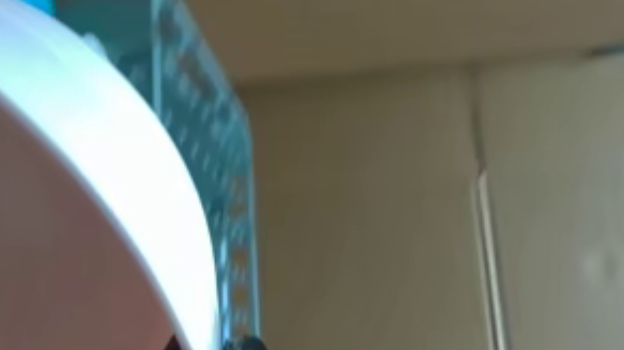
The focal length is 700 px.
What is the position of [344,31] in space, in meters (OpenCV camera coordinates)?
(0.046, -0.217, 1.054)

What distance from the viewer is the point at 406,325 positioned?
3.858 feet

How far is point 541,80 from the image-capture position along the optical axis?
1.222m

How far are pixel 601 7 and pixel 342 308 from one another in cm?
60.5

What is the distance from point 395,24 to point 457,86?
23.7 centimetres

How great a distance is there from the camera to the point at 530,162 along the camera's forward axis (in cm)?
120.6

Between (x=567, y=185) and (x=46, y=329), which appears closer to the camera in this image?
(x=46, y=329)

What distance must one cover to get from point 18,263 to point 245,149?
86.1 cm

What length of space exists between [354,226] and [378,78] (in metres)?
0.263

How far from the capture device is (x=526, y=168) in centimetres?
120.4

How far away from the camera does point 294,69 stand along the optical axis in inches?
46.33

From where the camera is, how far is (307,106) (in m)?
1.249

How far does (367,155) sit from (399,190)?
7.9cm

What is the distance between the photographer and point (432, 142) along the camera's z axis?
1.225 meters

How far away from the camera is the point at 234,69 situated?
1.155 m

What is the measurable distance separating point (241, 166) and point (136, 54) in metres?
0.460

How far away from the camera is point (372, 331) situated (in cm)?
117.7

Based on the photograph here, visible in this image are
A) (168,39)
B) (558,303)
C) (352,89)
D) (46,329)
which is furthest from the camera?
(352,89)

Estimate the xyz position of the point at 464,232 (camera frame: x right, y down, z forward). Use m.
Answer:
(0.244, 0.092, 1.196)

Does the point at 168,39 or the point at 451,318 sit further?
the point at 451,318

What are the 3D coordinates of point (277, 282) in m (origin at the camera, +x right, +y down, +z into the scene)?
(-0.062, 0.179, 1.198)

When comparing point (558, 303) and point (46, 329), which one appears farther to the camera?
point (558, 303)

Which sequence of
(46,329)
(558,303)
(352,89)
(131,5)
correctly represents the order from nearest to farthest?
1. (46,329)
2. (131,5)
3. (558,303)
4. (352,89)
